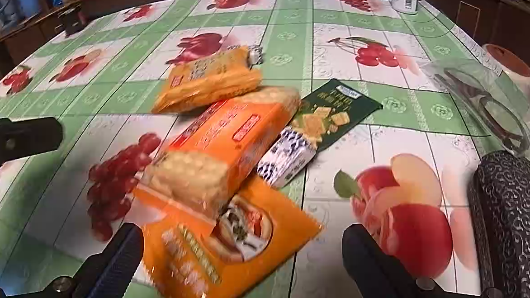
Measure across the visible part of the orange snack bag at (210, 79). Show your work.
Real span ≈ 6.7 cm
Endpoints: (159, 95), (249, 67)
Apparent span = √((249 - 159)² + (95 - 67)²) = 94 px
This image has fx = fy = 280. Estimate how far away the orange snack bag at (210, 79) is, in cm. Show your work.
Depth = focal length × real span / apparent span = 280 × 6.7 / 94 = 20.0 cm
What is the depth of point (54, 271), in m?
0.137
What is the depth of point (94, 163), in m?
0.199
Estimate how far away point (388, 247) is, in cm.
12.7
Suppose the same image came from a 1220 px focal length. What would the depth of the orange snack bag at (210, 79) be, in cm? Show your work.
Depth = focal length × real span / apparent span = 1220 × 6.7 / 94 = 87.0 cm
